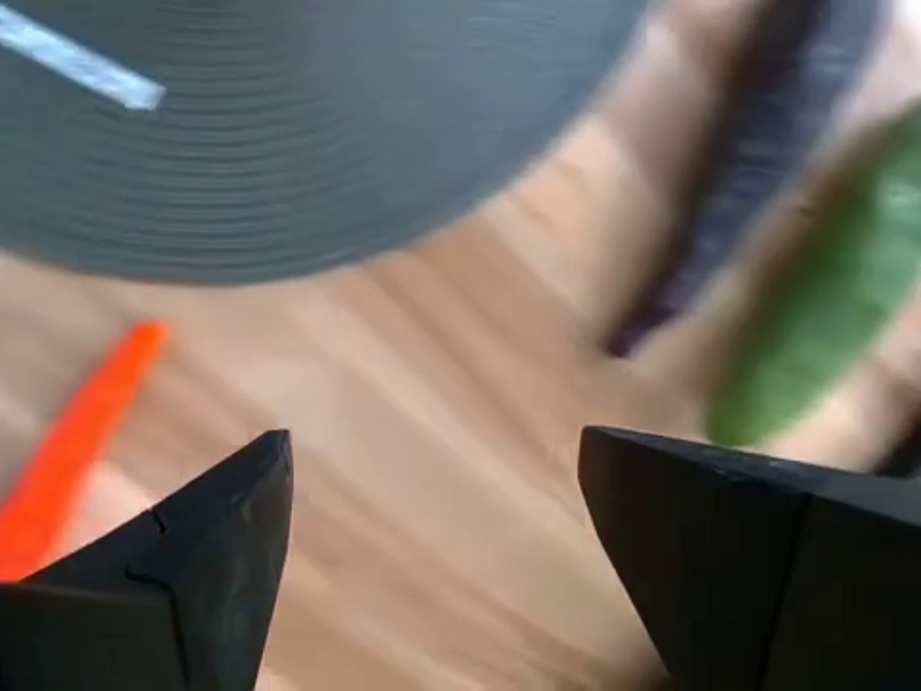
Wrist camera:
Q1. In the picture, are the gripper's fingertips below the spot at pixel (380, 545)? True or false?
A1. False.

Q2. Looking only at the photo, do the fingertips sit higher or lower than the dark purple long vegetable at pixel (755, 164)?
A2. Lower.

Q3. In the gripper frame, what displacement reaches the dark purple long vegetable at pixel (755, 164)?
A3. 126 mm right, 39 mm up and 141 mm forward.

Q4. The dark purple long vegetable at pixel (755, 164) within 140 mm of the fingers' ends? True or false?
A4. False.

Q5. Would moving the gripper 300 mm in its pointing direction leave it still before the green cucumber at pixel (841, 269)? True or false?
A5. False.

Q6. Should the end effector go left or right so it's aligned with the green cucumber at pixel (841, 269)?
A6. Right.

